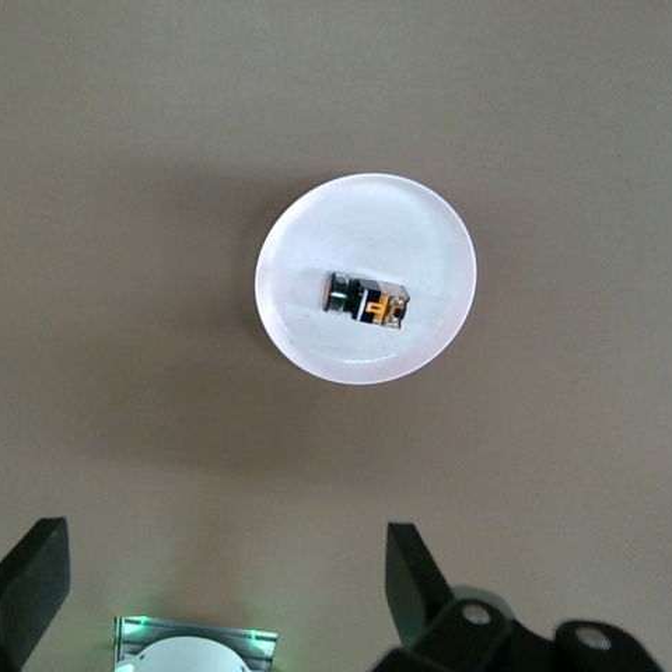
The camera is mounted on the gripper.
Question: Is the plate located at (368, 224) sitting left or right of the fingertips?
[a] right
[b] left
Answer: [a] right

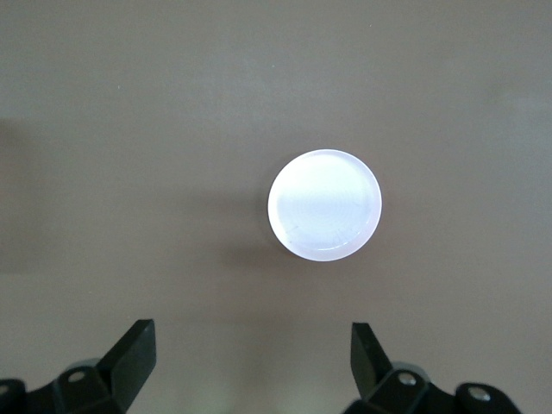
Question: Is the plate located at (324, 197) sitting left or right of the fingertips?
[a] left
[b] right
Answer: [b] right

